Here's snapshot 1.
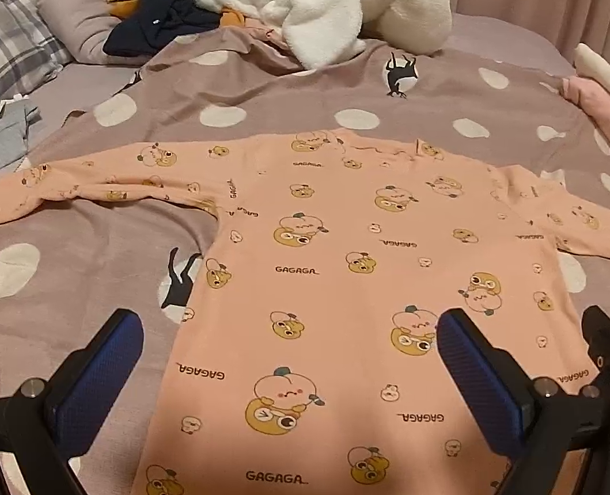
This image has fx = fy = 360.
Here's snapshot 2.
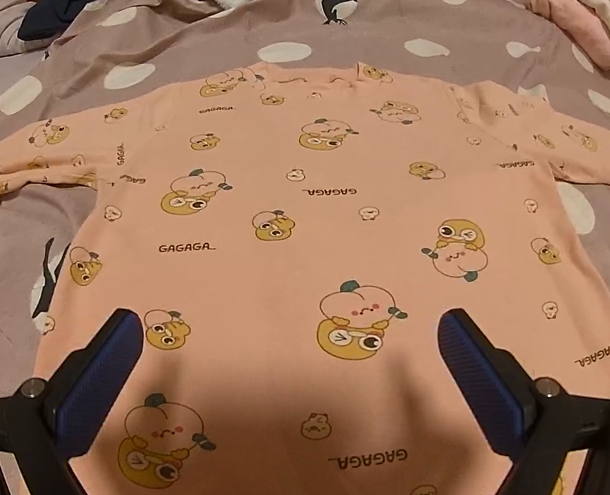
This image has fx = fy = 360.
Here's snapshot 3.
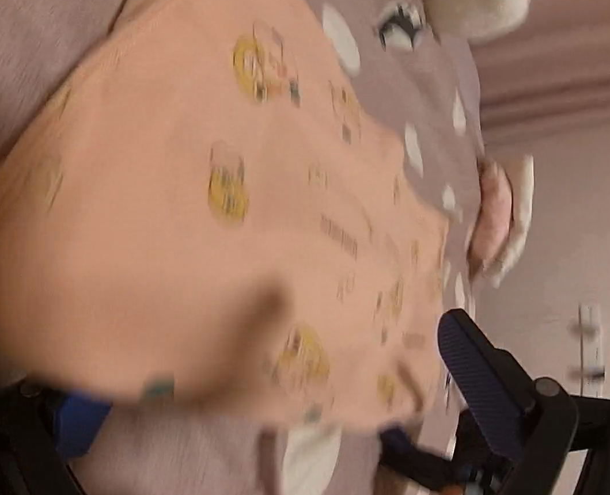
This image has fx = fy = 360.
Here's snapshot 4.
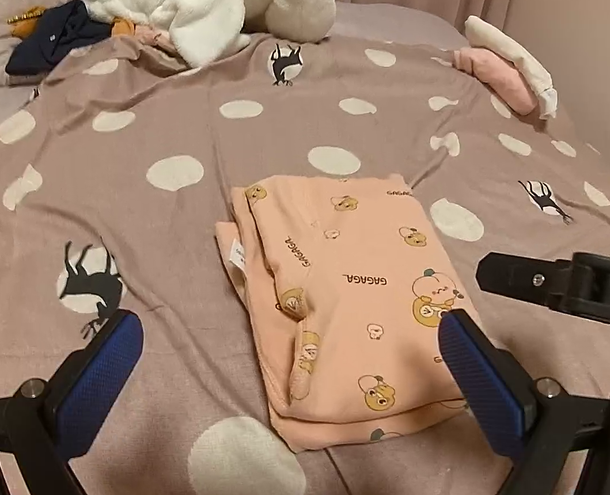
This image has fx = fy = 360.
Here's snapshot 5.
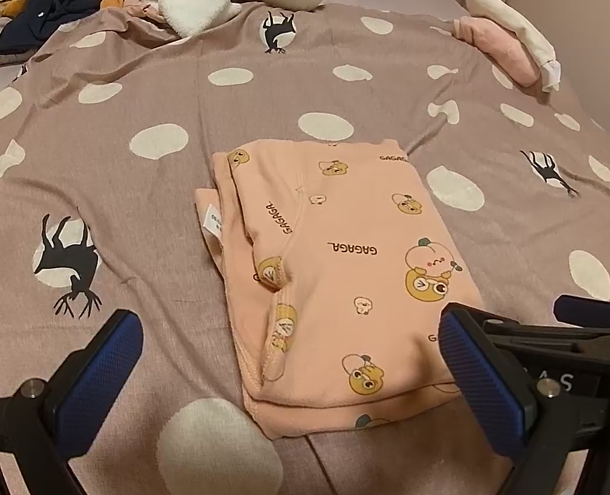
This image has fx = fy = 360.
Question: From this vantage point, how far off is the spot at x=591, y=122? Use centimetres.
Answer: 56.2

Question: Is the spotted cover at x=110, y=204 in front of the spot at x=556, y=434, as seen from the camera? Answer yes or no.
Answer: No.

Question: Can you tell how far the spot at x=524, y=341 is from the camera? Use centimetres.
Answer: 10.6

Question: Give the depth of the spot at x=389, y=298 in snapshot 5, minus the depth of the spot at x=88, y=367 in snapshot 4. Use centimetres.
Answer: 13.2

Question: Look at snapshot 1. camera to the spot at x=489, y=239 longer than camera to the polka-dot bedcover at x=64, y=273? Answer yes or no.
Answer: Yes.

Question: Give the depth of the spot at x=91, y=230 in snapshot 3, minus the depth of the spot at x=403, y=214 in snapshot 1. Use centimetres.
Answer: -25.2

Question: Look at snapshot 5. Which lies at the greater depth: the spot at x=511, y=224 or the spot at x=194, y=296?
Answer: spot at x=511, y=224

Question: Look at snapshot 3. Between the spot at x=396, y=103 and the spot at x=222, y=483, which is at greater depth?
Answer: spot at x=396, y=103

